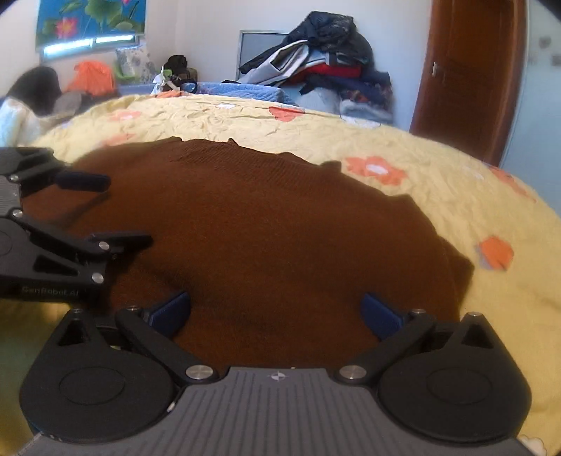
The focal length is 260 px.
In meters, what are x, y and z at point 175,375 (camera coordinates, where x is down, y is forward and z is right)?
(0.035, 0.056, -0.026)

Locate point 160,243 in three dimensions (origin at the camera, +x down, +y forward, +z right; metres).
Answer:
(0.005, 0.166, -0.080)

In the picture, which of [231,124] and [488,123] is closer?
[231,124]

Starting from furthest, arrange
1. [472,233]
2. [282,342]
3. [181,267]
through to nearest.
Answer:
[472,233] → [181,267] → [282,342]

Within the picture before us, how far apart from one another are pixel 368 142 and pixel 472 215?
0.246 m

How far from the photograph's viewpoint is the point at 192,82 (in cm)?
100.1

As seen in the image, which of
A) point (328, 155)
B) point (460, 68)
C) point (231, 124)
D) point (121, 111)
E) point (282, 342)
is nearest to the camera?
point (282, 342)

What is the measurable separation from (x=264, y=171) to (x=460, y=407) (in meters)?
0.266

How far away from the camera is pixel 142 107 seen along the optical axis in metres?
0.577

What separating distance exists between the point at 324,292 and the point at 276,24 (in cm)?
264.3

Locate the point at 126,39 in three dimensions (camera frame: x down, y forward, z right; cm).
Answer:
(-187.8, 164.8, -145.3)

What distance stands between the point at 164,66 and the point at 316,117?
8.742ft

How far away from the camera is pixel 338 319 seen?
0.410ft

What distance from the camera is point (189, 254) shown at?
0.519 ft

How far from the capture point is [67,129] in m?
0.439

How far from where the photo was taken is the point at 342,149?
39.5cm

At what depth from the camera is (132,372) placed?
5.1cm

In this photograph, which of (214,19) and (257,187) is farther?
(214,19)

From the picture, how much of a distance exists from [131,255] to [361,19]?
2.491m

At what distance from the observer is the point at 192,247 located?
6.46 inches

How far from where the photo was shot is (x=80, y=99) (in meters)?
0.734

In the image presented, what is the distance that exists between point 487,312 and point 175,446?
0.713ft

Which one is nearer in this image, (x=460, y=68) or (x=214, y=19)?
(x=460, y=68)
